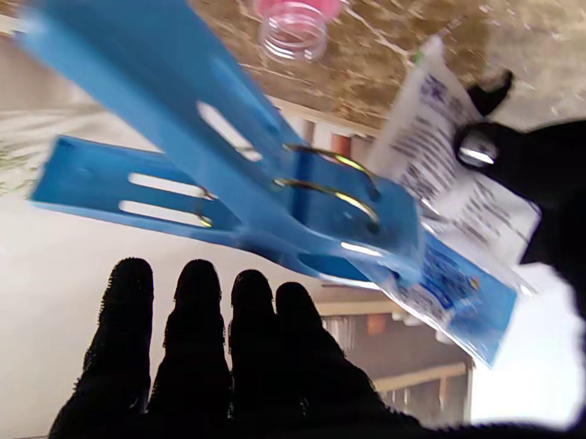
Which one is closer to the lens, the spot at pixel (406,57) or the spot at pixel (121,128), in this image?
the spot at pixel (406,57)
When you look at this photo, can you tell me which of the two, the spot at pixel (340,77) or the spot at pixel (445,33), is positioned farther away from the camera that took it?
the spot at pixel (340,77)
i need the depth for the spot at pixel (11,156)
~0.499 meters
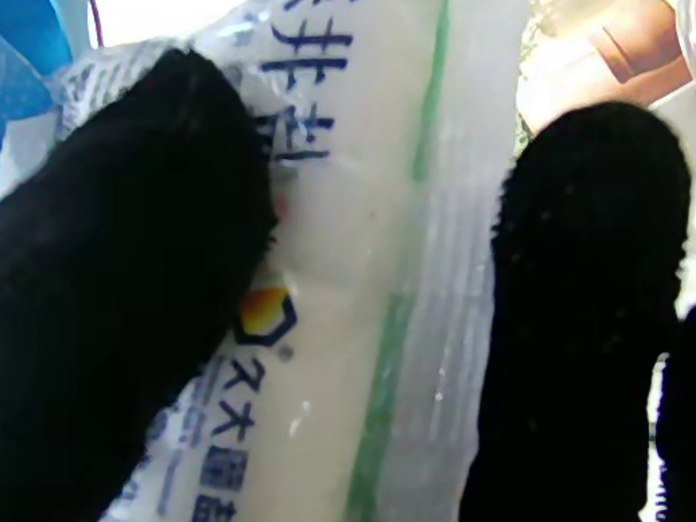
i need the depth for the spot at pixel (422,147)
~0.088 meters
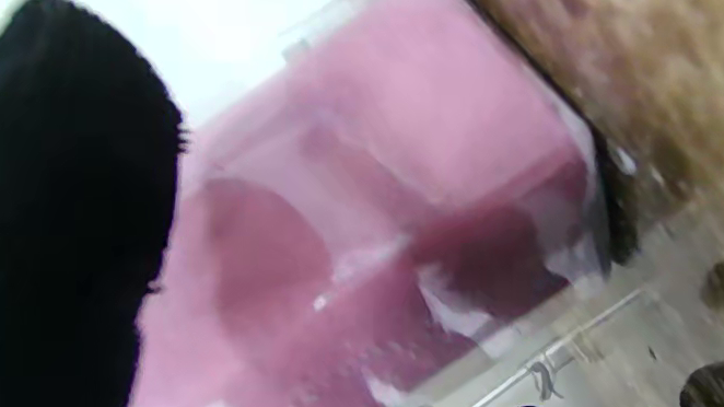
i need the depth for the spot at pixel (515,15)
~0.097 meters
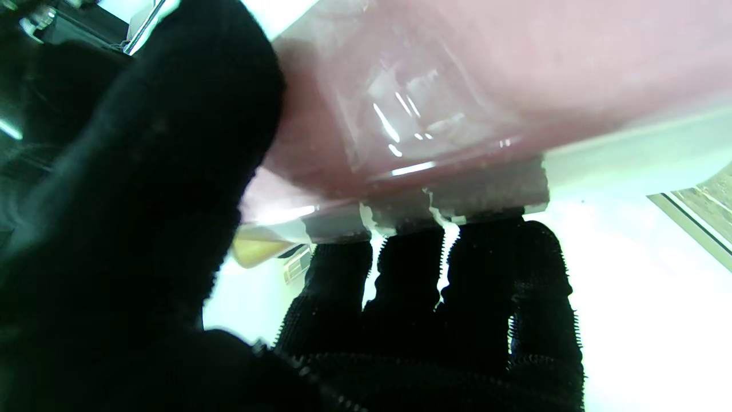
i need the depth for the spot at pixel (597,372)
~0.453 meters
